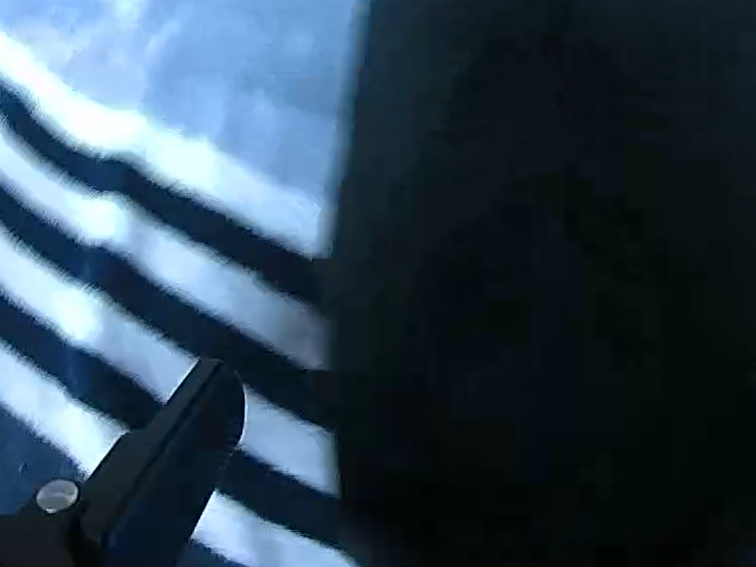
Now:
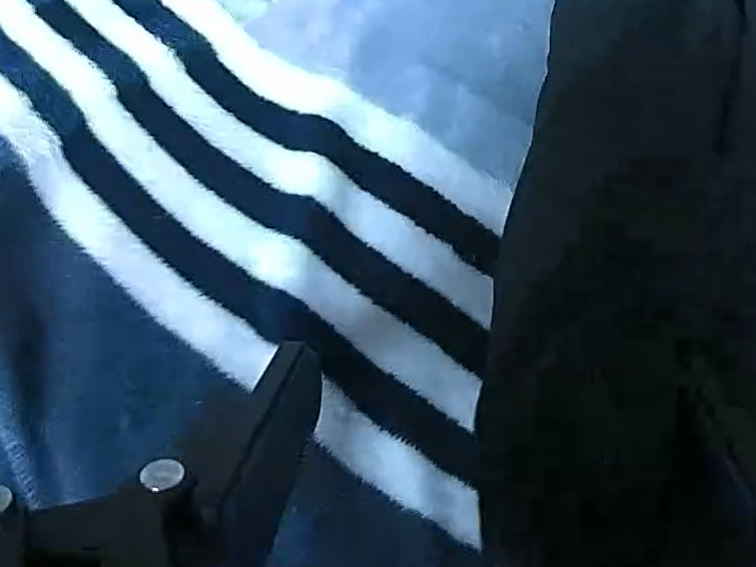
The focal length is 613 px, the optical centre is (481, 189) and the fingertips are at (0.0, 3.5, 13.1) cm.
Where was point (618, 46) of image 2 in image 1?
[445, 11]
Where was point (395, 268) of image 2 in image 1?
[188, 309]
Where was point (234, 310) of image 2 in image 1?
[48, 371]
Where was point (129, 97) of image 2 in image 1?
out of view
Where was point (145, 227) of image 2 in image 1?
out of view
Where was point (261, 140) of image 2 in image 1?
[66, 193]
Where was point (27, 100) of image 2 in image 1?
out of view
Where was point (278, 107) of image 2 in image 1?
[81, 155]
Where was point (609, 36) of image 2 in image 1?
[434, 2]
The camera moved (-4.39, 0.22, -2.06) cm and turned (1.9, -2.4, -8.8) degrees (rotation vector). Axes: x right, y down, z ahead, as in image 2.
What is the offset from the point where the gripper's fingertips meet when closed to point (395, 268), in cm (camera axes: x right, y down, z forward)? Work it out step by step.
Same point in image 1: (188, 309)
Lens distortion: too large to triangulate
Estimated depth ≈ 15.3 cm
Right of the camera = (x − centre x) × depth ÷ focal length = (395 − 481) × 15.3 ÷ 613 = -2.1 cm
Down from the camera = (y − centre y) × depth ÷ focal length = (268 − 189) × 15.3 ÷ 613 = 2.0 cm
From the fingertips = (right, down, depth) − fingertips = (-2.1, 2.0, 15.3) − (0.0, 3.5, 13.1) = (-2.1, -1.5, 2.2) cm
Is that point where the fingertips would close? no
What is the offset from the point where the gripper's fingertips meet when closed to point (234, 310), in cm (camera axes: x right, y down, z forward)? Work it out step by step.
Same point in image 1: (48, 371)
Lens distortion: too large to triangulate
Estimated depth ≈ 13.6 cm
Right of the camera ≈ -5.9 cm
Down from the camera ≈ 2.9 cm
From the fingertips = (right, down, depth) − fingertips = (-5.9, 2.9, 13.6) − (0.0, 3.5, 13.1) = (-5.9, -0.6, 0.5) cm
Is that point where the fingertips would close? no
